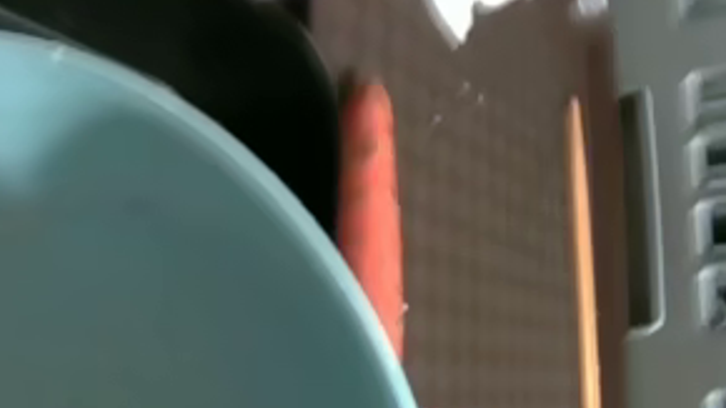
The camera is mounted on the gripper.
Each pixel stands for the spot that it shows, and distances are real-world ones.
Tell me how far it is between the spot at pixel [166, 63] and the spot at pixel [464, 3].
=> 18.3 centimeters
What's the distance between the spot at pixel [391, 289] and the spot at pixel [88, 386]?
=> 12.3 centimeters
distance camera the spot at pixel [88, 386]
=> 13.7 centimeters
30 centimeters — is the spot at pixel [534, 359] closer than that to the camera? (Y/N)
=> N
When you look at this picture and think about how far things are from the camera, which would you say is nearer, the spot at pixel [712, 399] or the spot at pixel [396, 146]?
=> the spot at pixel [396, 146]
